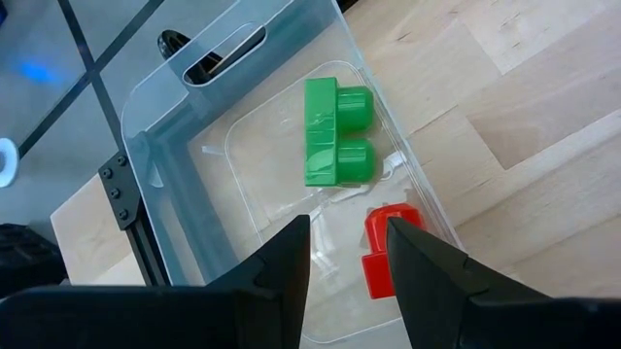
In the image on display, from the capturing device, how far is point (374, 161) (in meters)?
0.21

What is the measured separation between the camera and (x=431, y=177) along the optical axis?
0.639 feet

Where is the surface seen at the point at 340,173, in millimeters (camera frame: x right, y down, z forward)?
(18, 0, 185)

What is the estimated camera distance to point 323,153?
0.18 metres

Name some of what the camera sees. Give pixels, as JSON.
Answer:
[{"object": "red block", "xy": [380, 255]}, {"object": "clear tray", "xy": [164, 145]}]

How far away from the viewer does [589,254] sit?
16.2 cm

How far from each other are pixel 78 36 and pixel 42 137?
0.64 metres

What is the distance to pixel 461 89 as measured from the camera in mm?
190

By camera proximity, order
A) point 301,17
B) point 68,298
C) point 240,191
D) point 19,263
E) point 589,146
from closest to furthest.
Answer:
point 68,298
point 589,146
point 301,17
point 240,191
point 19,263

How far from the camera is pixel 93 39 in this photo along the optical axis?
174.7 cm

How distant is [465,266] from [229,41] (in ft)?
0.60

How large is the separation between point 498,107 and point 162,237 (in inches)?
10.01

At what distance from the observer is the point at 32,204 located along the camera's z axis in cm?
188.8

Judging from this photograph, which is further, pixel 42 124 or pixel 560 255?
pixel 42 124

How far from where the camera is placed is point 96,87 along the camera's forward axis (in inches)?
67.19

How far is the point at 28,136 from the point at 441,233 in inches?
100.12

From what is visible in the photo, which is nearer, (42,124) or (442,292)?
(442,292)

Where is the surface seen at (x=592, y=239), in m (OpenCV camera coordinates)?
(0.148, 0.034, 0.162)
